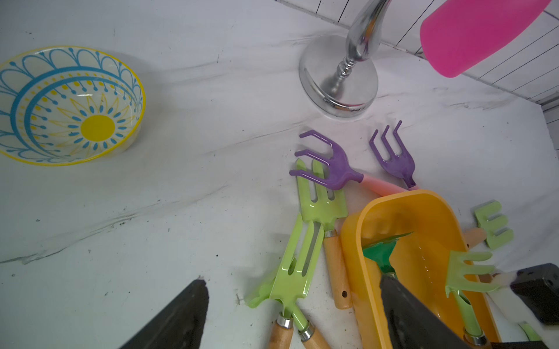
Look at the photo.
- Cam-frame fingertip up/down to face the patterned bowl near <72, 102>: up
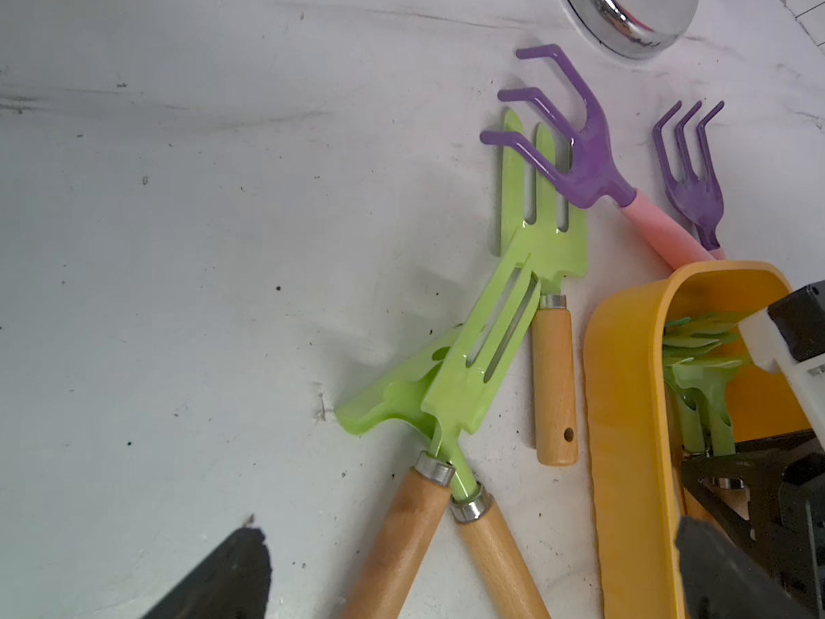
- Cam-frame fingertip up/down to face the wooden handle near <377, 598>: down
